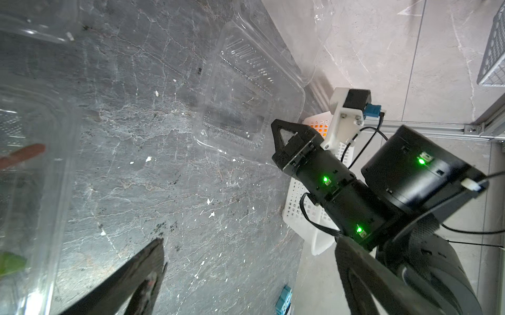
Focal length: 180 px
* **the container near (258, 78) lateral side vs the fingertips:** right
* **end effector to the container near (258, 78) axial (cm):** 28.8
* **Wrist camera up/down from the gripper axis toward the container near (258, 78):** up
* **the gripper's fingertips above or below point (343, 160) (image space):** below
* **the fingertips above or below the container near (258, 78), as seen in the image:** below
